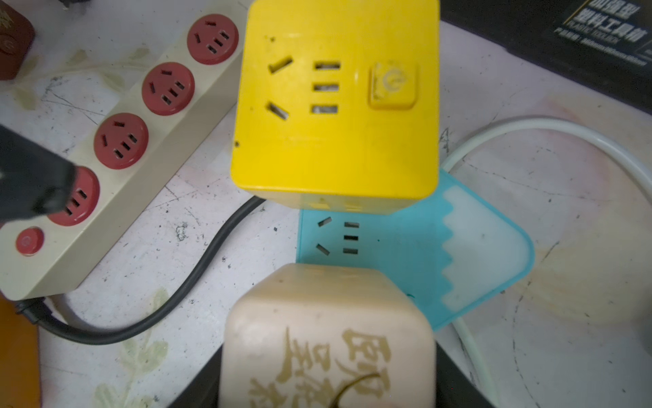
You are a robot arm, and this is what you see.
depth of pixel (508,205)
Answer:
about 16.1 centimetres
I want to know how far pixel (369,84) is from the camera.
Answer:
about 6.5 centimetres
depth from camera for pixel (473,115)
Answer:
about 17.3 centimetres
Can you measure pixel (218,140) to pixel (508,205)?
Answer:
about 22.0 centimetres
Range to pixel (410,201)?
Answer:
about 6.5 centimetres
